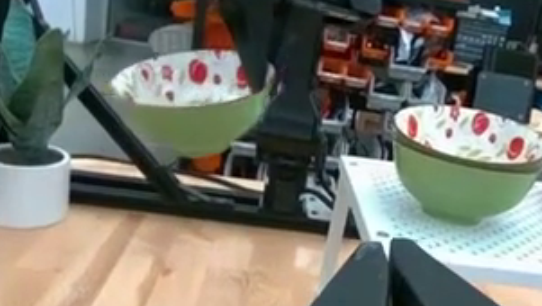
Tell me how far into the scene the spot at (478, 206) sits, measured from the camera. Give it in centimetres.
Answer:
45.2 centimetres
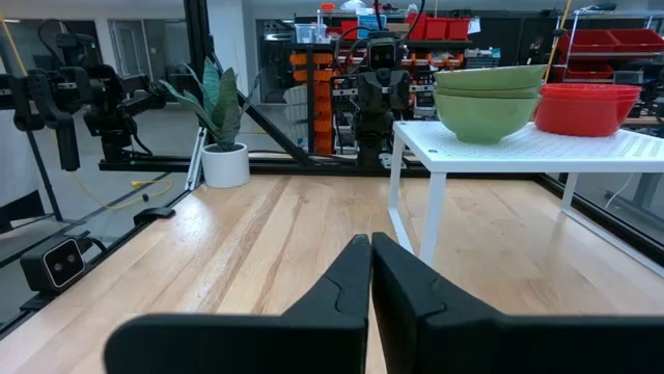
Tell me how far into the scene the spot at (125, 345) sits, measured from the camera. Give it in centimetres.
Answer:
3.5 centimetres
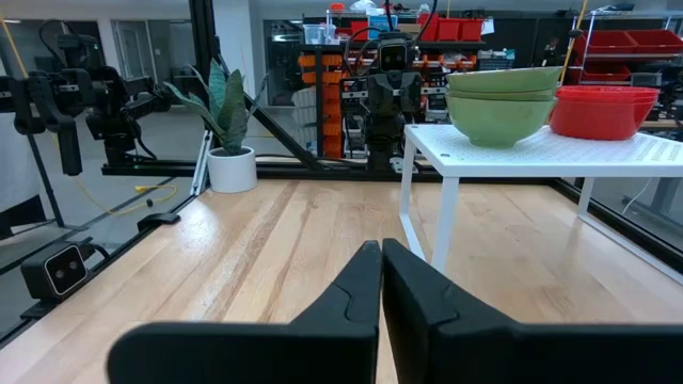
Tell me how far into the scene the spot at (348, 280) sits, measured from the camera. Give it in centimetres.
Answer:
7.5 centimetres
